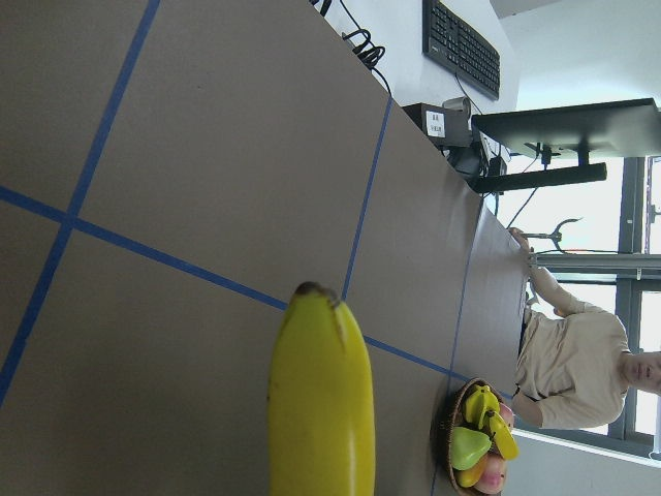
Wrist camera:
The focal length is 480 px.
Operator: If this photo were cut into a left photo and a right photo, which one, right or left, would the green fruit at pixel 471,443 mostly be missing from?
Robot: left
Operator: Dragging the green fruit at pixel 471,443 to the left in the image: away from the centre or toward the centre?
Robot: toward the centre
